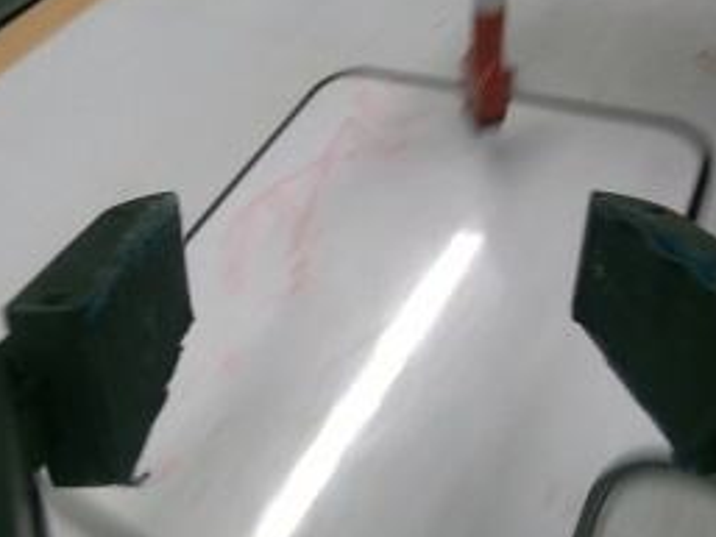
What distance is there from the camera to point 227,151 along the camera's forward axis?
261 mm

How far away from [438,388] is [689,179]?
0.112 m

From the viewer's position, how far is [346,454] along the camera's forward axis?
16.3cm

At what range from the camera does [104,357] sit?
75 mm

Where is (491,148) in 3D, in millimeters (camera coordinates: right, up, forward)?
(50, 45, 226)

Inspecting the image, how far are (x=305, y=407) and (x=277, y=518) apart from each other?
0.031 m

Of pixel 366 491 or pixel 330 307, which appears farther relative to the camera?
pixel 330 307

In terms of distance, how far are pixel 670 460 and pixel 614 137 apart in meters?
0.120

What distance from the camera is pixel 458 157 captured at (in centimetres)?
22.7

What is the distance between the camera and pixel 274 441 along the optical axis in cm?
17.0

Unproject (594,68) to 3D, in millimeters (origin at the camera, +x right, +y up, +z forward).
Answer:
(98, 83, 250)

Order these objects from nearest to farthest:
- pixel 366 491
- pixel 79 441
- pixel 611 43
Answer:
pixel 79 441 < pixel 366 491 < pixel 611 43

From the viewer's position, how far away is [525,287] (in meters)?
0.186

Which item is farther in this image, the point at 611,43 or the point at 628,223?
the point at 611,43

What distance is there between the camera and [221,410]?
0.179 meters

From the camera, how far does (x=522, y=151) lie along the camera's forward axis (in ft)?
0.730

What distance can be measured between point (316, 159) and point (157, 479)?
0.131 metres
